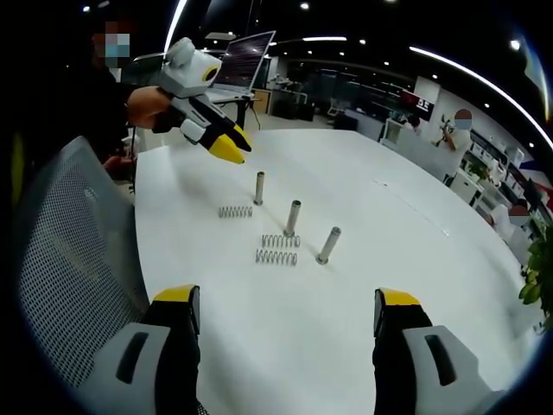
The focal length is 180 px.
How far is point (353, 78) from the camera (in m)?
3.728
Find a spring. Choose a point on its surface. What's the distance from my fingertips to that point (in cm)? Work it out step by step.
Where the fingertips would meet: at (289, 294), depth: about 12.5 cm
Spring: at (268, 257), depth: about 23.3 cm
Ahead = object depth - fingertip depth = 23.3 - 12.5 = 10.8 cm
Right of the fingertips: about -2.4 cm
Down from the fingertips: about -0.2 cm
Distance = sqrt(ahead^2 + right^2 + down^2) = sqrt(10.8^2 + (-2.4)^2 + (-0.2)^2) = 11.1 cm
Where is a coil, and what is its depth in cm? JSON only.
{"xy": [227, 211], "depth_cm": 28.8}
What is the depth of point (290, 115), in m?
4.372
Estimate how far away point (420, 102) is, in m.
2.109
